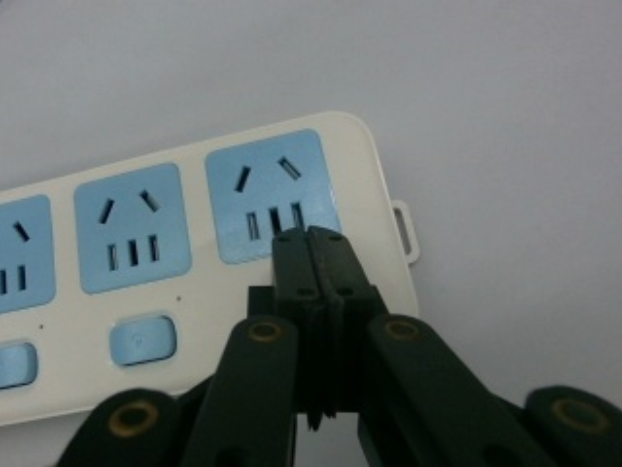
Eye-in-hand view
[INFO] measured depth of the spot at column 339, row 277: 8.2cm.
[INFO] camera range to the spot at column 288, row 76: 16.1cm.
[INFO] the spot at column 574, row 47 depth value: 15.7cm.
[INFO] measured depth of the spot at column 564, row 444: 5.4cm.
[INFO] far object the spot at column 341, row 370 vs the spot at column 446, row 195: The spot at column 446, row 195.
[INFO] camera range to the spot at column 554, row 158: 14.9cm.
